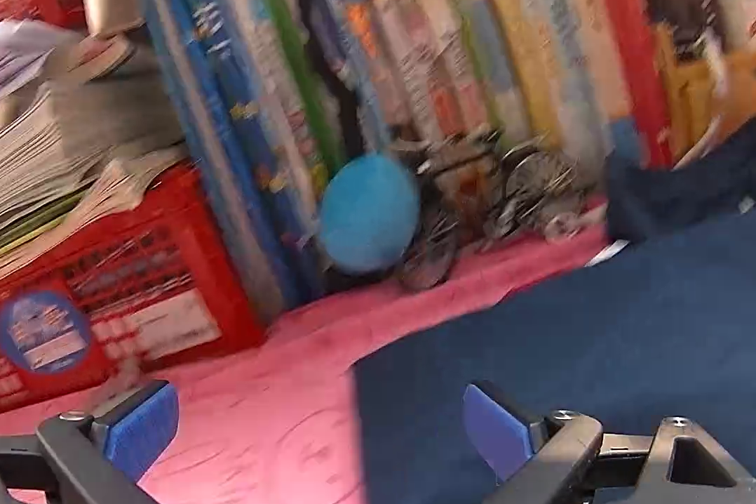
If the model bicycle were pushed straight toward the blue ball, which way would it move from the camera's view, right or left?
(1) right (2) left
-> (2) left
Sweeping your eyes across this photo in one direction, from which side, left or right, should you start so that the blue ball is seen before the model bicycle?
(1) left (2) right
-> (1) left
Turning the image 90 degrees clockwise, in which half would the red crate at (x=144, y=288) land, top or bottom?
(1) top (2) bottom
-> (1) top
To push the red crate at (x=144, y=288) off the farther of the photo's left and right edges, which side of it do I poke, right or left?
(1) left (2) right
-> (1) left
